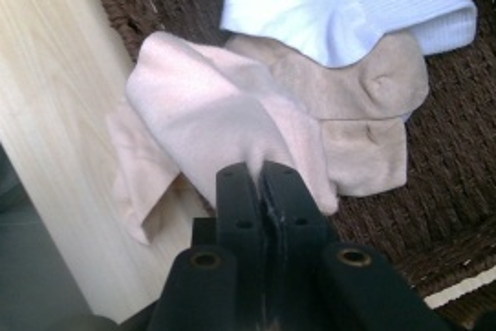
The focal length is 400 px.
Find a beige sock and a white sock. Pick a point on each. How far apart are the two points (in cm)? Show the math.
Beige sock: at (372, 108), depth ≈ 28.5 cm
White sock: at (345, 2), depth ≈ 29.2 cm
Difference in the image plane ≈ 8.1 cm
Depth difference = 29.2 − 28.5 = 0.7 cm
Total distance = √(difference in the image plane² + depth difference²) = √(8.1² + 0.7²) = 8.1 cm
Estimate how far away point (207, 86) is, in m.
0.151
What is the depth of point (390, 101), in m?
0.281
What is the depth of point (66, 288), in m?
0.452
